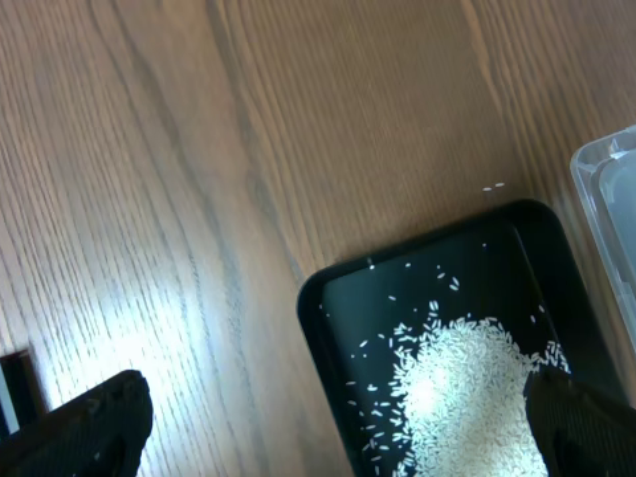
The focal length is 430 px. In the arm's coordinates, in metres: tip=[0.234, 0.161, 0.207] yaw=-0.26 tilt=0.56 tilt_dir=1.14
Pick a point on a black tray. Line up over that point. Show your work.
Black tray: at (505, 252)
Where the gripper would land: (301, 314)
Gap right in the picture ≈ 0.152 m
Gap up in the picture ≈ 0.047 m
Picture right, in the arm's axes = (cos(yaw), sin(yaw)) = (cos(-0.26), sin(-0.26)) = (0.966, -0.257)
Picture up, in the arm's axes = (-sin(yaw), cos(yaw)) = (0.257, 0.966)
Move = gap right · picture right + gap up · picture up = 0.152 · (0.966, -0.257) + 0.047 · (0.257, 0.966) = (0.159, 0.006) m
Goal = tip + move = (0.234, 0.161) + (0.159, 0.006) = (0.393, 0.167) m
Length of the move = √(0.159² + 0.006²) = 0.159 m
Lined up already (within 0.02 m)? 0.159 ≥ 0.02, so no
